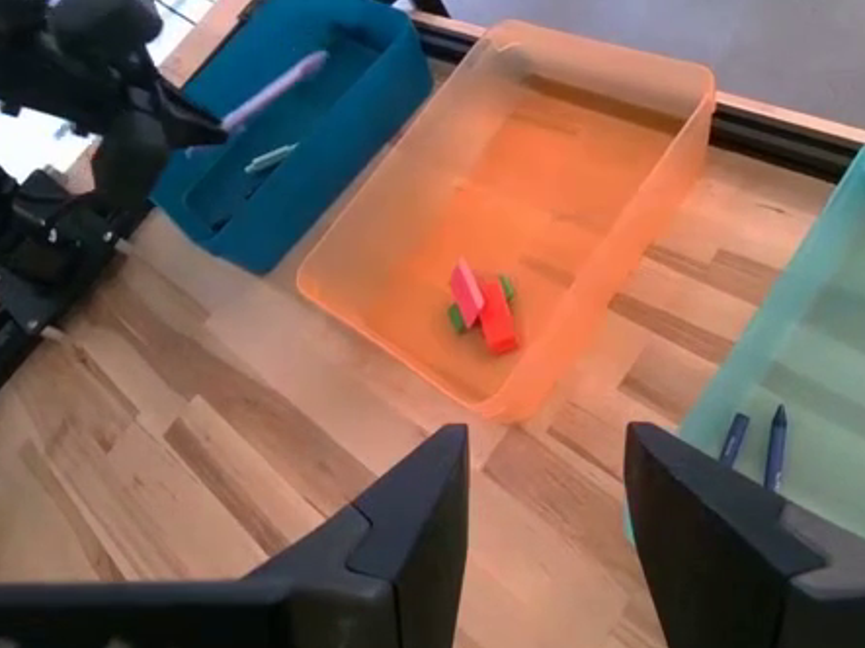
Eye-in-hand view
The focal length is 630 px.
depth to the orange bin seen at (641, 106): 0.45 meters
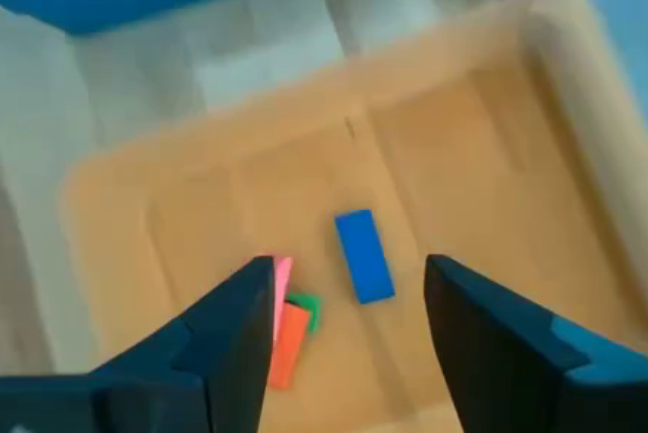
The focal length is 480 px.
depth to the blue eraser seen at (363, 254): 0.26 meters
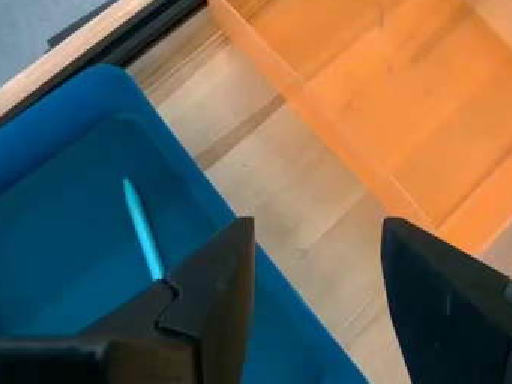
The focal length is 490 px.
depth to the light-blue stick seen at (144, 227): 0.33 meters
